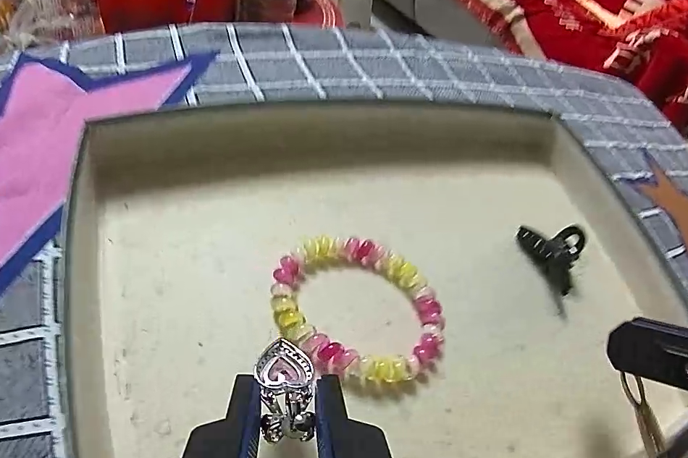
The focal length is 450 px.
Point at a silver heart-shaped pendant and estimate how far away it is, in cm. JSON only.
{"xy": [282, 375], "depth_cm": 13.4}
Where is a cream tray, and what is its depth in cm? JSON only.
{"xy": [169, 301], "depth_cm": 17.6}
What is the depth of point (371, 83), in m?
0.304
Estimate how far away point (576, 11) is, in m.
0.922
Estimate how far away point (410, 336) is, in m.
0.178
